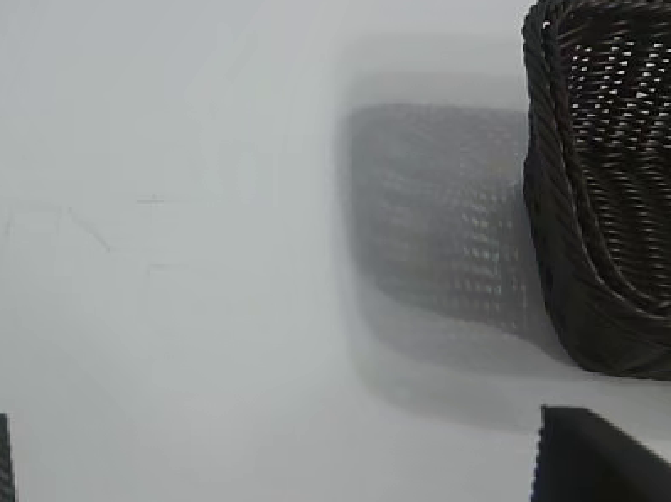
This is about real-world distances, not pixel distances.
Straight-line distance, the point at (499, 388) to the point at (381, 386): six centimetres.
The point at (499, 388) appears at a camera distance of forty-one centimetres.
The point at (359, 275) sits forty-four centimetres from the camera.
The range from the camera to the point at (575, 164) is thirty-eight centimetres.
